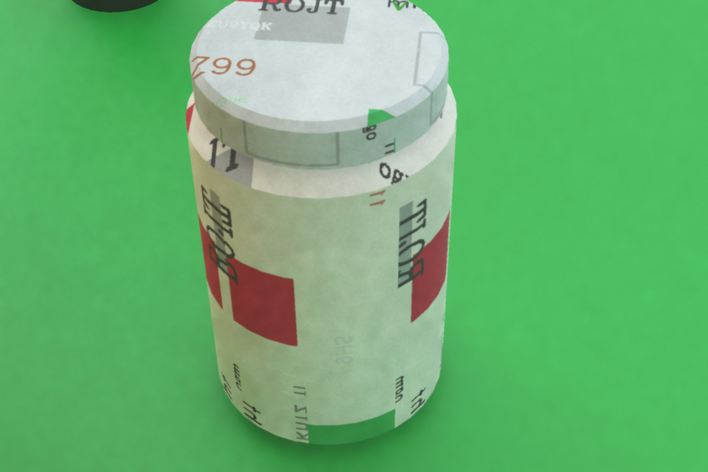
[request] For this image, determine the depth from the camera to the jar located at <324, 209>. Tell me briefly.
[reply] 30.0 cm from the camera.
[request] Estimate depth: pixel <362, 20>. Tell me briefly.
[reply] The depth is 31.8 cm.
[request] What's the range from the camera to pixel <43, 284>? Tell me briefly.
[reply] Maybe 42.4 cm.
